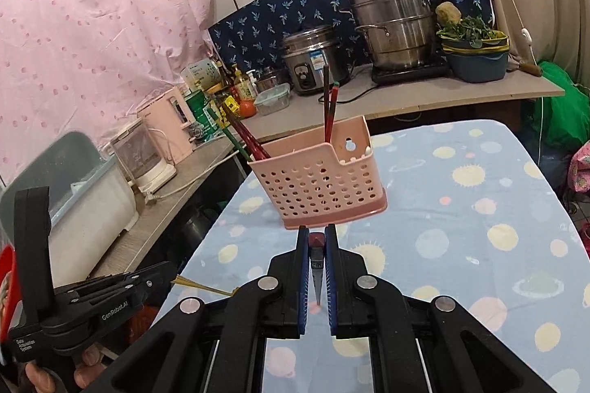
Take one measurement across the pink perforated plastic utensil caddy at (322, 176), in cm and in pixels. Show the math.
Real size ≈ 18.0 cm
Endpoints: (266, 192), (375, 162)
Size in pixels = √((375 - 266)² + (192 - 162)²) = 113 px
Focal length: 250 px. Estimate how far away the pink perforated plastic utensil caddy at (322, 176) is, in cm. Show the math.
Depth = focal length × real size / size in pixels = 250 × 18.0 / 113 = 39.8 cm
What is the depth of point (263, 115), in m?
0.999
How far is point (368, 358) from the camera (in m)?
0.215
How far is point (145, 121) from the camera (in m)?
0.709
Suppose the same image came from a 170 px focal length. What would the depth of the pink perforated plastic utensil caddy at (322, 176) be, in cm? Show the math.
Depth = focal length × real size / size in pixels = 170 × 18.0 / 113 = 27.1 cm
